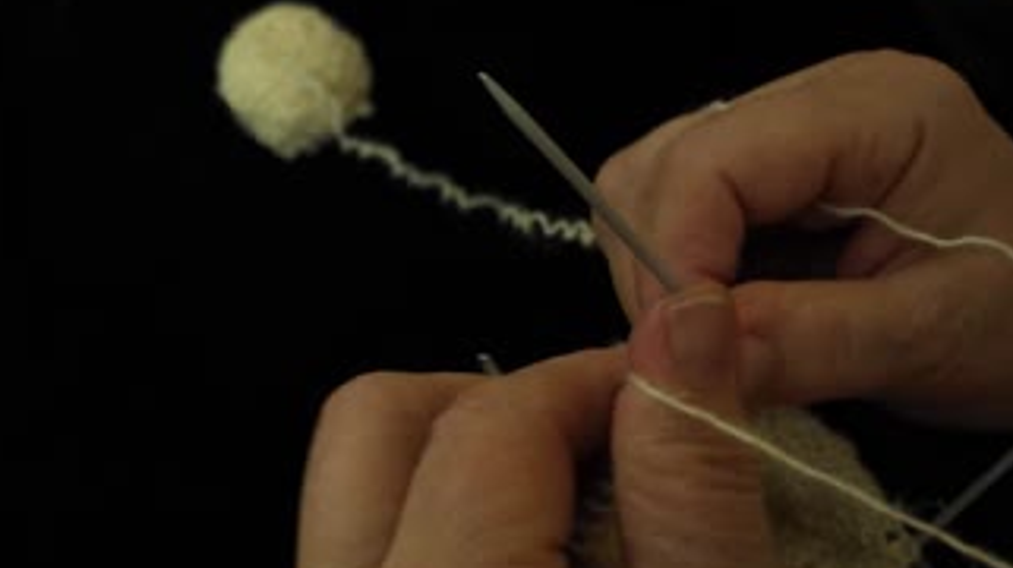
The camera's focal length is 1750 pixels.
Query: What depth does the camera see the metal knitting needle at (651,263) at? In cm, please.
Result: about 26.6 centimetres
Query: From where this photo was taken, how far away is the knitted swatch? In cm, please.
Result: about 29.5 centimetres
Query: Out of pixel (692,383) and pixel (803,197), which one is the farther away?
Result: pixel (803,197)
